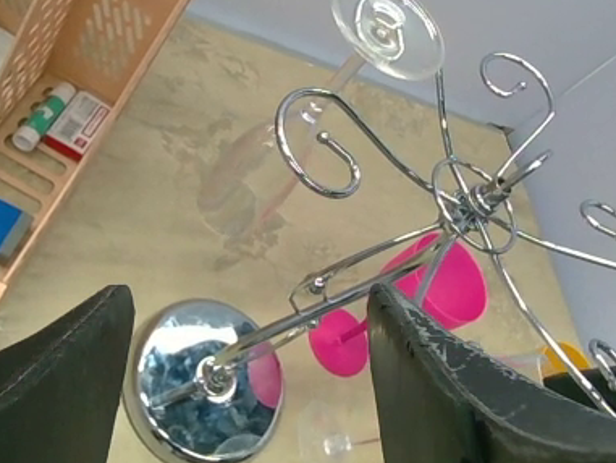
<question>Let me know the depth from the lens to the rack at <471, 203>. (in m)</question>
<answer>Roughly 0.316 metres.</answer>
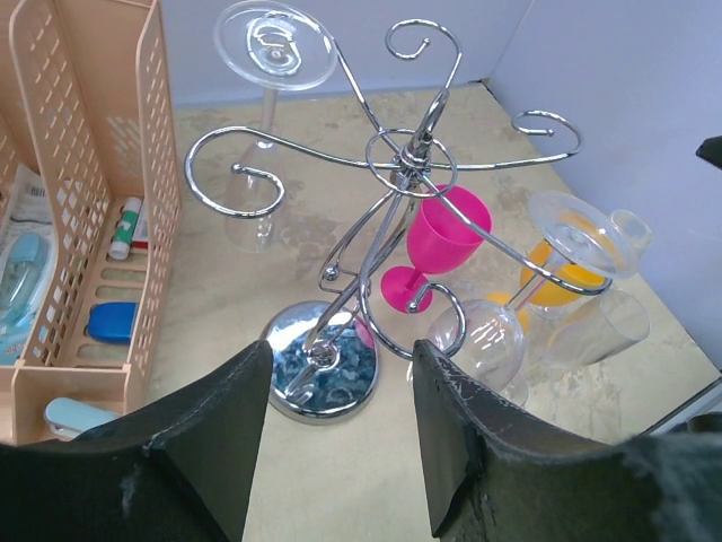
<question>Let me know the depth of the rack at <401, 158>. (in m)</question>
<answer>Roughly 0.253 metres.</answer>
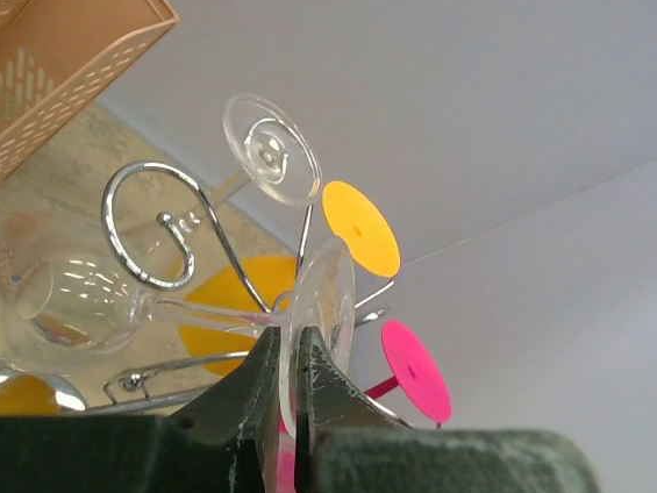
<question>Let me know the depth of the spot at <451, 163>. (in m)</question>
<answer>Roughly 0.798 metres.</answer>
